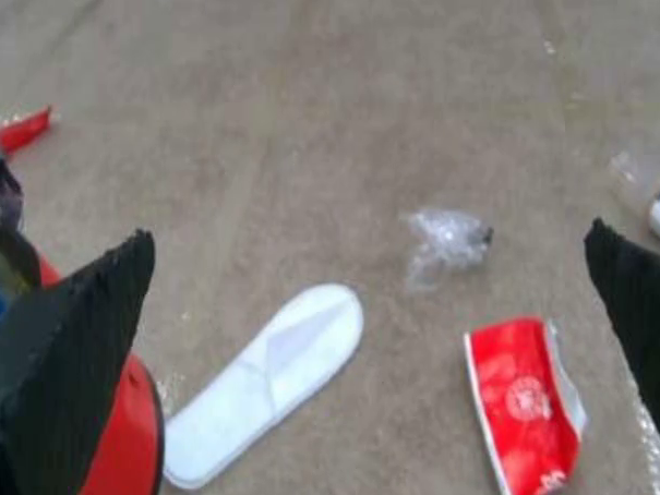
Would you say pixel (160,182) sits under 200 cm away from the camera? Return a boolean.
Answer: True
